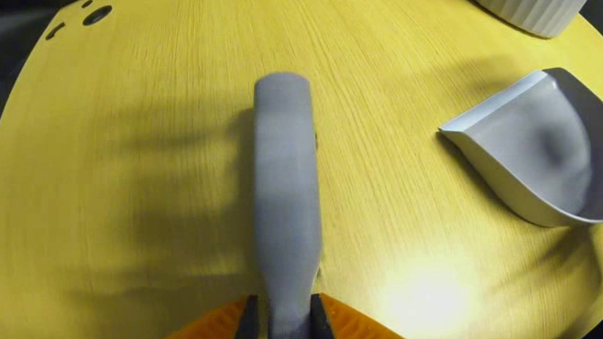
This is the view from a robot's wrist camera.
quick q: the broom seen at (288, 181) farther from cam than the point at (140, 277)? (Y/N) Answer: N.
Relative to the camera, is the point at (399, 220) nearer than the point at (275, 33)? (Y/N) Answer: Y.
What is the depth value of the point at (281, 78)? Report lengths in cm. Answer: 16.2
